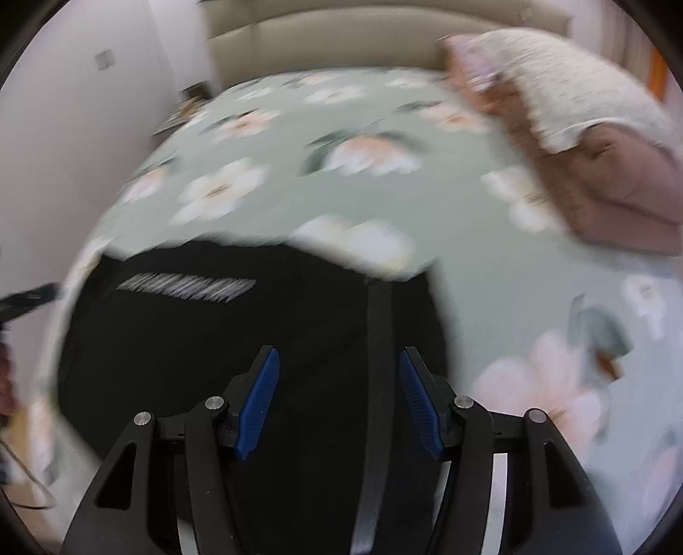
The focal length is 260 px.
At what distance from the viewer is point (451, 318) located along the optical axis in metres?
0.284

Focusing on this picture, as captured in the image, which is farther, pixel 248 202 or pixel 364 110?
pixel 364 110

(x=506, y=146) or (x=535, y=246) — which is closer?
(x=535, y=246)

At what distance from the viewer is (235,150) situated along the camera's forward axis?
56.3cm

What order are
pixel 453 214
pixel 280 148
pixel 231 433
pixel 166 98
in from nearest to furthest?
pixel 231 433, pixel 453 214, pixel 280 148, pixel 166 98

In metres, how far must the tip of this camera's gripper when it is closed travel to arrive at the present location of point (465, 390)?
0.186

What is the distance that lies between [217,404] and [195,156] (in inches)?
29.08

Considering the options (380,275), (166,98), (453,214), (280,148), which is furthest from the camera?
(166,98)

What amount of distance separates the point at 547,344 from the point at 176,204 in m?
0.687

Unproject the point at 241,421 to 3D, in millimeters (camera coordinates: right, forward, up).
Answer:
(-28, 64, -39)

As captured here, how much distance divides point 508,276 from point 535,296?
5.0cm

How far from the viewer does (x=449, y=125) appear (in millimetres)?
556

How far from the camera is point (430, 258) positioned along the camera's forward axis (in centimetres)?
33.0

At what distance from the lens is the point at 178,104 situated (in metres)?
1.292

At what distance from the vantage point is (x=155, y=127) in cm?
117.5

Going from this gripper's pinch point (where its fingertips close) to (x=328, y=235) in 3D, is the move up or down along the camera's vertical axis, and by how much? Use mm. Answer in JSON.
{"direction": "up", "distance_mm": 107}

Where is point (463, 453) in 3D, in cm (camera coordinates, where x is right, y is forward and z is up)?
(3.1, 5.0, -4.2)

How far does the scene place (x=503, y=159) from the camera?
0.461 meters

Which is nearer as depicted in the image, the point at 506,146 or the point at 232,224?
the point at 232,224

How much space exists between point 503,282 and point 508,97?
0.610 metres

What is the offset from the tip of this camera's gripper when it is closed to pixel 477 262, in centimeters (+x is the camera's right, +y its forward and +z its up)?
(18.5, 19.1, 6.7)

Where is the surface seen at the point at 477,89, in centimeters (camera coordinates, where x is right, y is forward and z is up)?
(44.0, 57.6, 62.2)

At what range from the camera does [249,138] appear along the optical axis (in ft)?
1.933

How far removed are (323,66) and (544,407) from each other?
56.13 inches

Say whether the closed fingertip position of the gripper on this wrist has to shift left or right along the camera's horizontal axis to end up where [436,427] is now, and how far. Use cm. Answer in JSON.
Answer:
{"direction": "right", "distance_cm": 2.6}

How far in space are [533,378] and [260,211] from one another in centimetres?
46.4

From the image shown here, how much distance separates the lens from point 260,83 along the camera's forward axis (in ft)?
3.065
